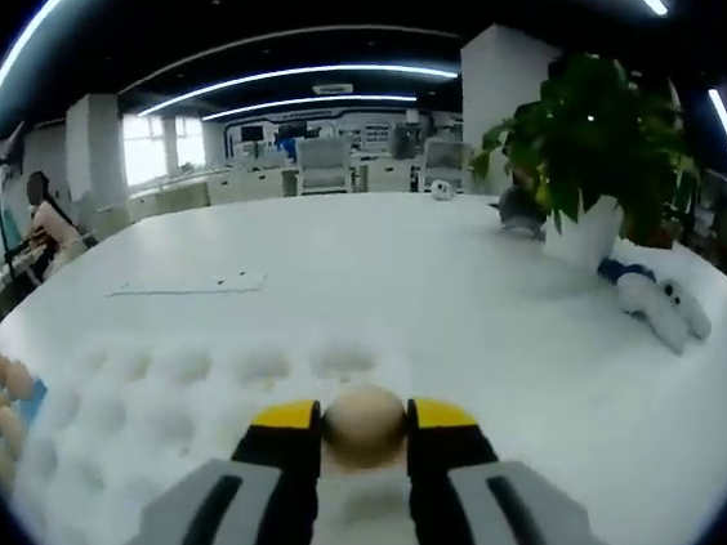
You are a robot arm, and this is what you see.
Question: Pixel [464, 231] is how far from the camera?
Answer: Estimated at 48 centimetres.

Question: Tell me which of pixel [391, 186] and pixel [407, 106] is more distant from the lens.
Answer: I'd go with pixel [407, 106].

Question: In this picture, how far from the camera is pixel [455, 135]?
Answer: Maybe 532 centimetres.

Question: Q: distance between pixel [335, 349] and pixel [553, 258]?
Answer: Straight line: 38 centimetres.

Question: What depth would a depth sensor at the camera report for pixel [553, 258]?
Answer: 36 centimetres from the camera.

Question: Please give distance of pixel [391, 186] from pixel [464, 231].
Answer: Around 200 centimetres, point to point.

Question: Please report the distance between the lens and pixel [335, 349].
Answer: 20 centimetres from the camera.

